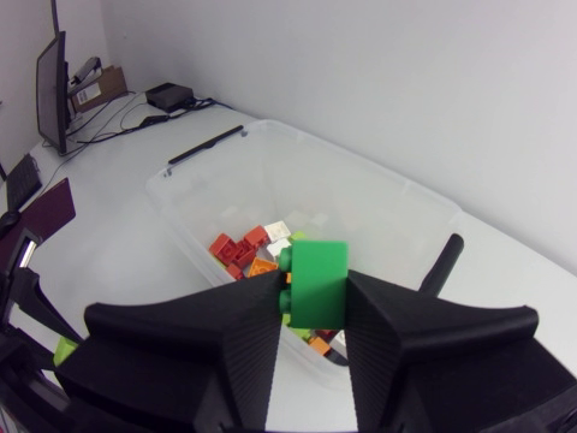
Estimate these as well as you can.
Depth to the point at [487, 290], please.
0.327 m
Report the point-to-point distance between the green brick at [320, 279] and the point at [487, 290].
0.385 m
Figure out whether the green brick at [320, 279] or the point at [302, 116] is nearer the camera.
the green brick at [320, 279]
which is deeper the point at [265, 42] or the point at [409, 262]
the point at [265, 42]
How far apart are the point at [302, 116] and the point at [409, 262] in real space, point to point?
0.487 m
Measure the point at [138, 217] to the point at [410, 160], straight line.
0.554 m
